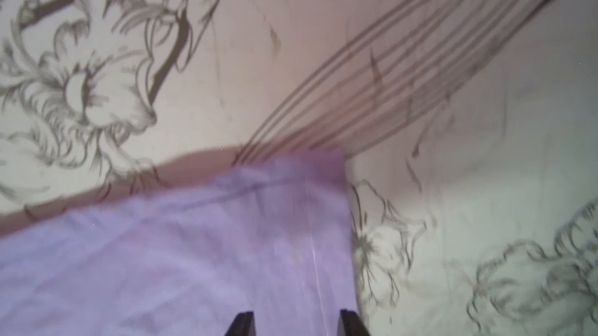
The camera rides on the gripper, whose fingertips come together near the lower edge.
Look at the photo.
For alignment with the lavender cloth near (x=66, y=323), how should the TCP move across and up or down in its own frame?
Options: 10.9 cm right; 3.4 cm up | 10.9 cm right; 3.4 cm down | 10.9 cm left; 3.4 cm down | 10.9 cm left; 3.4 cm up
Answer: 10.9 cm left; 3.4 cm down
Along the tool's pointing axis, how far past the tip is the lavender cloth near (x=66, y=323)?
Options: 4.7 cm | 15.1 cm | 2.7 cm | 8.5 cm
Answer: 2.7 cm
